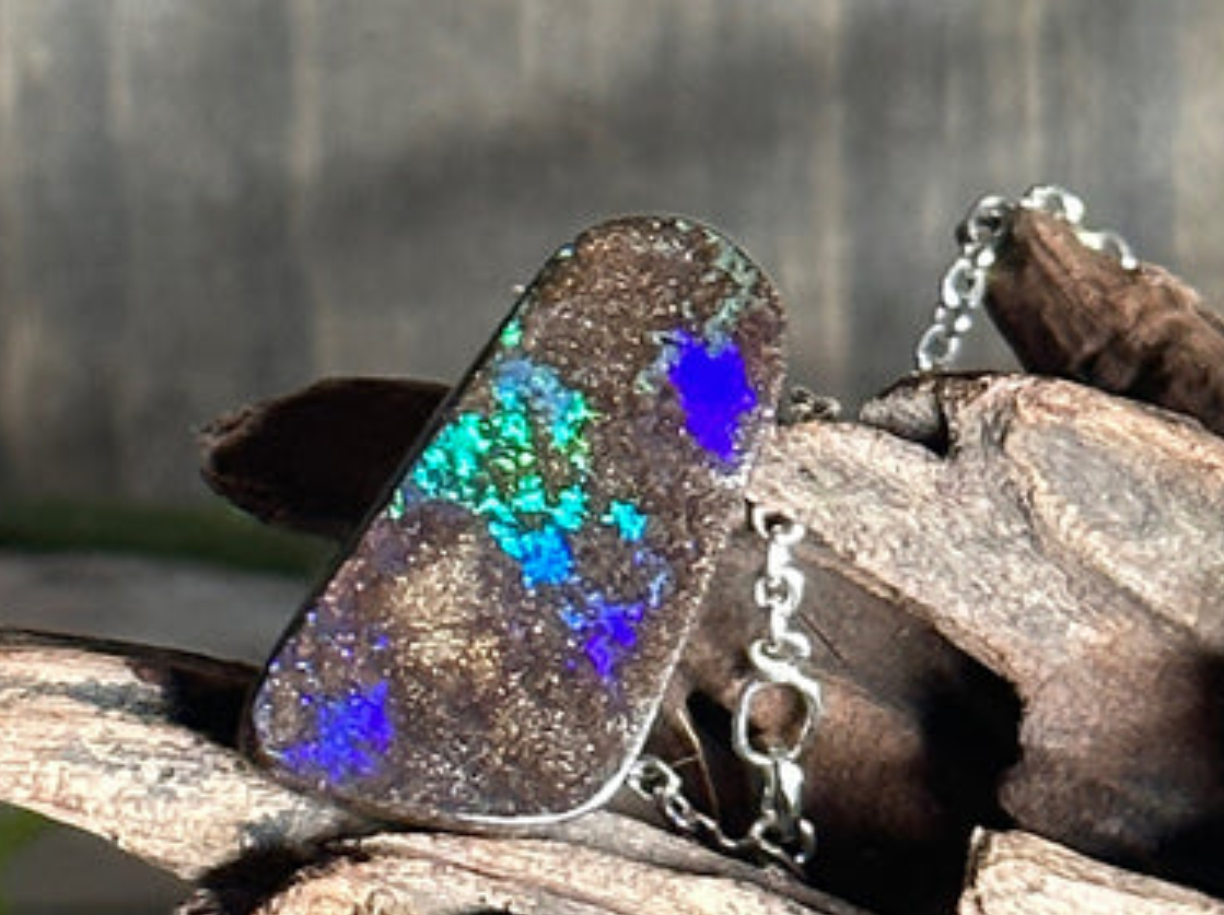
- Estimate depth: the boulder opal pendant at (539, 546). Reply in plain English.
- Measured from the camera, the boulder opal pendant at (539, 546) is 123 mm away.
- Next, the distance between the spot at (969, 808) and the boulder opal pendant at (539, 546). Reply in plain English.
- As the crow flies, the spot at (969, 808) to the boulder opal pendant at (539, 546) is 21 mm.
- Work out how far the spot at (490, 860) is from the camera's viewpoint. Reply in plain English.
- From the lens, the spot at (490, 860) is about 121 mm away.
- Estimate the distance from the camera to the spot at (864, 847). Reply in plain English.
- Looking through the camera, the spot at (864, 847) is about 132 mm away.
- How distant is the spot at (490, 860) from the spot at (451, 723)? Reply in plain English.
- Going straight from the spot at (451, 723) to the spot at (490, 860) covers 5 mm.
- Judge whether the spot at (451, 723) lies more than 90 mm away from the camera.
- yes
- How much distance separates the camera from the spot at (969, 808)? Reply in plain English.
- The picture puts the spot at (969, 808) at a depth of 131 mm.
